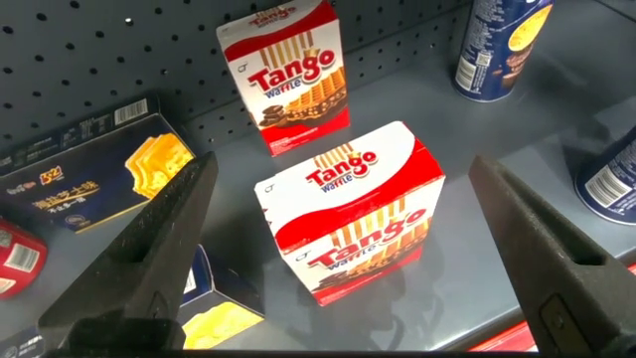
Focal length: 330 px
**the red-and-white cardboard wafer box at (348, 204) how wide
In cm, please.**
Maybe 9.6 centimeters.

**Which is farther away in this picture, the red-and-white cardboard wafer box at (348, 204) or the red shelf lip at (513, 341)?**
My answer is the red shelf lip.

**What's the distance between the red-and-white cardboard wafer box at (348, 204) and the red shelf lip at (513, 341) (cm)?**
Best guess: 19.3 centimeters.

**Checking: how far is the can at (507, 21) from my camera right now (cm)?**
I'd say 29.0 centimeters.

